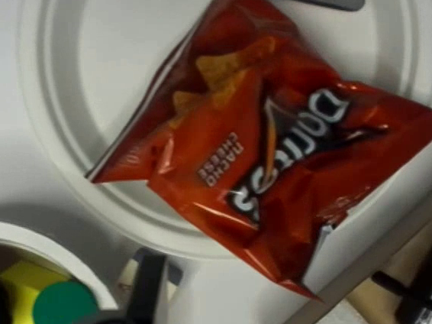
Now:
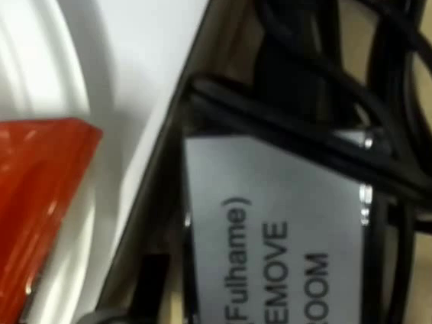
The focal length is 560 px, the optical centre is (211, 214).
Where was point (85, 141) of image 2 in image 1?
out of view
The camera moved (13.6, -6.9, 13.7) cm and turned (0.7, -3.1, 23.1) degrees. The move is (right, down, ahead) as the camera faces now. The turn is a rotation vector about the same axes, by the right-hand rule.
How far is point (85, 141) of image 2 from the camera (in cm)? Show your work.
Match in image 1: out of view, so can't triangulate
Depth ≈ 13.8 cm
